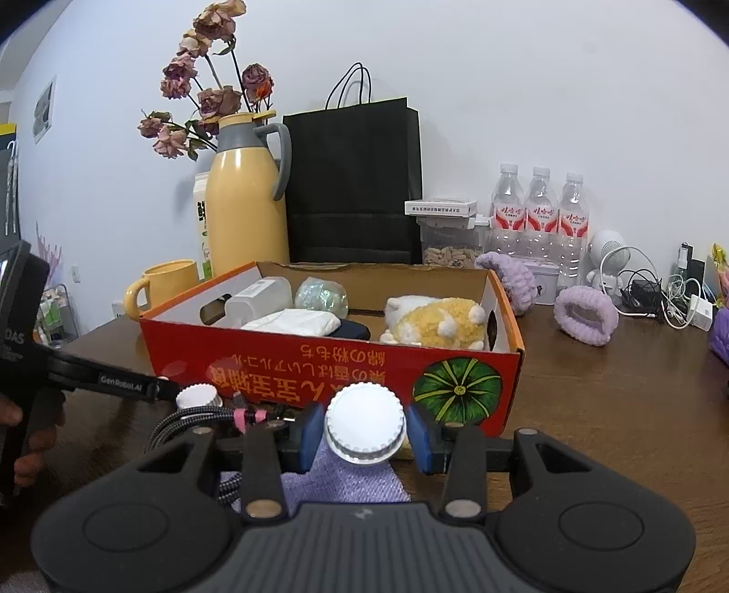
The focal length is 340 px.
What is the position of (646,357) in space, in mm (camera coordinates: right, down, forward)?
(352, 36, 314)

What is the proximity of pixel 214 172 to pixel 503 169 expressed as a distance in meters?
0.494

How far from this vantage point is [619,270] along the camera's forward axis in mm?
487

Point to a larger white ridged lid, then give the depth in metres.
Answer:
(365, 427), 0.139 metres

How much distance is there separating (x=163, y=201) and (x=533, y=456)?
1088 millimetres

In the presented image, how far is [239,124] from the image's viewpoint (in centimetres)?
44.4

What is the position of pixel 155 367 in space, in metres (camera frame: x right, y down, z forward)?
(-0.211, 0.039, 0.292)

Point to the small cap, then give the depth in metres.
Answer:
(198,397), 0.251 metres

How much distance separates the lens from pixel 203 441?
0.262ft

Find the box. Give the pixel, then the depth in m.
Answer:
(319,374), 0.236 m

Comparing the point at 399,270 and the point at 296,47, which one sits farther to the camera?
the point at 296,47

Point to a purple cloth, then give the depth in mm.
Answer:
(346, 479), 180 mm

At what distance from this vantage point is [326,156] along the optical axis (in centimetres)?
55.2

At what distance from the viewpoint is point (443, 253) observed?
52.3 centimetres

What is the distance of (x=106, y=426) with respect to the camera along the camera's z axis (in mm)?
229

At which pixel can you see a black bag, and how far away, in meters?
(356, 183), 0.548 meters

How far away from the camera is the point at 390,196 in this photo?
530mm

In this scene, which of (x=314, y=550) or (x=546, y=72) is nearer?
(x=314, y=550)

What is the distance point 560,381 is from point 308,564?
315mm

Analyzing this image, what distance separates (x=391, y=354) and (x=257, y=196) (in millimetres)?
389

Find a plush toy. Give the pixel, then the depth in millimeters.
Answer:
[433, 324], 275 millimeters

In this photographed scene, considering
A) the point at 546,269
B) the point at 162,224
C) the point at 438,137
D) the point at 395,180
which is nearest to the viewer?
the point at 546,269

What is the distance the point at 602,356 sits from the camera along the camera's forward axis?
327mm
